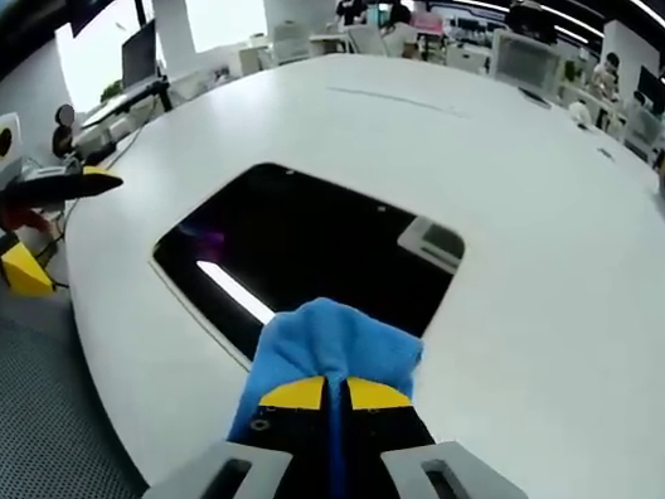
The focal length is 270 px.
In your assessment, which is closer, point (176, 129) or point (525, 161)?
point (525, 161)

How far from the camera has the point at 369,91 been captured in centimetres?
47.4

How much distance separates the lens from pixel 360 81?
1.787ft

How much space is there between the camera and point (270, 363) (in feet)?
0.408

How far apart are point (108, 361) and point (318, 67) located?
91.6 centimetres

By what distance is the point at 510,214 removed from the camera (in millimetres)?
211

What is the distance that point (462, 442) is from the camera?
0.332 feet

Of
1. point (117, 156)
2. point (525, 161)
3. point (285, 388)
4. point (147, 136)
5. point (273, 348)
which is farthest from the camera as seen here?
point (147, 136)

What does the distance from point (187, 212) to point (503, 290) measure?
29.5cm

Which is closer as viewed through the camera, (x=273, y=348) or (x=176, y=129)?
(x=273, y=348)

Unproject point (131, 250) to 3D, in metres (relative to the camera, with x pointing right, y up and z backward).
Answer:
(-0.208, 0.002, -0.219)

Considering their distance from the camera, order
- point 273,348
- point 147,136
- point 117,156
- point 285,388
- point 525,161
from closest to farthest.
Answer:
1. point 285,388
2. point 273,348
3. point 525,161
4. point 117,156
5. point 147,136

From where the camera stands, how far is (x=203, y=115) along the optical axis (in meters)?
0.493

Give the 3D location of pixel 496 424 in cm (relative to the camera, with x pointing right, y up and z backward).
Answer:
(9.3, -9.6, -10.4)

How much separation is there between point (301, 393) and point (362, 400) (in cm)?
2.3

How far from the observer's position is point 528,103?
504 mm

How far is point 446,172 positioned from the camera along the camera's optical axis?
0.847ft

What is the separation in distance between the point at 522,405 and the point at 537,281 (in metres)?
0.098

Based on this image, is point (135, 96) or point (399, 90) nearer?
point (399, 90)

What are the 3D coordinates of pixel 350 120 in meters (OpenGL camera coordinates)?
(0.028, 0.192, -0.363)

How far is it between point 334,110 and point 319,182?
0.748ft

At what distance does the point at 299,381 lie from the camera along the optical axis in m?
0.102

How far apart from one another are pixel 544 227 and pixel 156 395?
1.146ft
